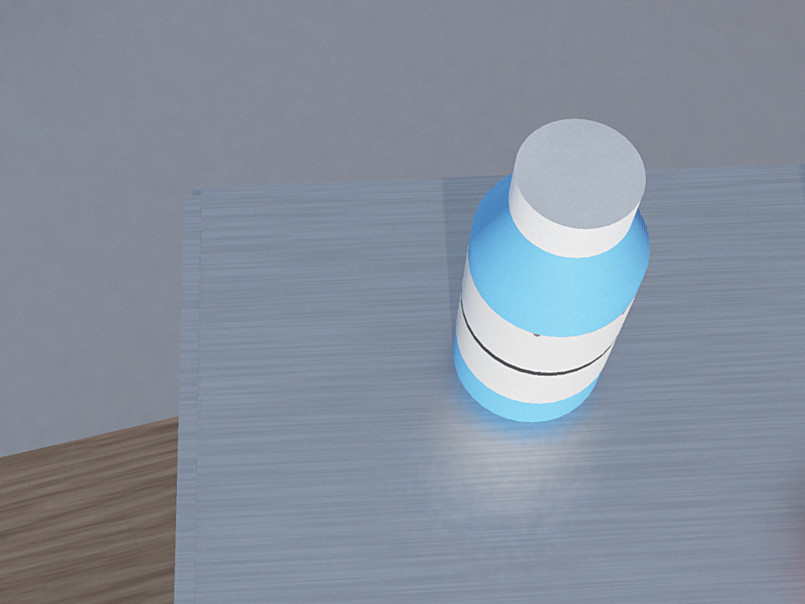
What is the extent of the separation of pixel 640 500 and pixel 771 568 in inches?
1.58

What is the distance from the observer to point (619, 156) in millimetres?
270

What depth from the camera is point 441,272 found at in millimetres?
368

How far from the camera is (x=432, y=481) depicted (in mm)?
337

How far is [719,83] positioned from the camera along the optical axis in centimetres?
178.0

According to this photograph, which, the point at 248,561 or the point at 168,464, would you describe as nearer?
the point at 248,561

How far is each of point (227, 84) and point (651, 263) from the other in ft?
4.781

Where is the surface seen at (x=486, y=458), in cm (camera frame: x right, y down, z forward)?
(2.4, 4.5, 34.1)

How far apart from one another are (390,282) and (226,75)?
1.457 m

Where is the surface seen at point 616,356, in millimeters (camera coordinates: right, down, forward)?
(65, 17, 357)

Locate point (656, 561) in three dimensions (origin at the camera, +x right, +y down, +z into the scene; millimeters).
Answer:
(71, 73, 328)

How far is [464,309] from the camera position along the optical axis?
320mm

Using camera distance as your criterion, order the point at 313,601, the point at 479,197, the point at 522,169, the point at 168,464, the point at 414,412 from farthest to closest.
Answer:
the point at 168,464 > the point at 479,197 > the point at 414,412 > the point at 313,601 > the point at 522,169

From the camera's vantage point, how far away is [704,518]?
33.5 cm

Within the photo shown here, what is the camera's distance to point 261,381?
0.350 m

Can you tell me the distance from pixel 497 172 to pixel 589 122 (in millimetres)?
1432

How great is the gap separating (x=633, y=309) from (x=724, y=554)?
7.9 cm

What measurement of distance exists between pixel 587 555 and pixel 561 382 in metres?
0.051

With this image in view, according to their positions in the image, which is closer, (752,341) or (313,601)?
(313,601)

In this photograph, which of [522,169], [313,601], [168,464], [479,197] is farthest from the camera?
[168,464]

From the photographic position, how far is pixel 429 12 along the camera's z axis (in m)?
1.827

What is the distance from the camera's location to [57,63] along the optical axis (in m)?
1.763
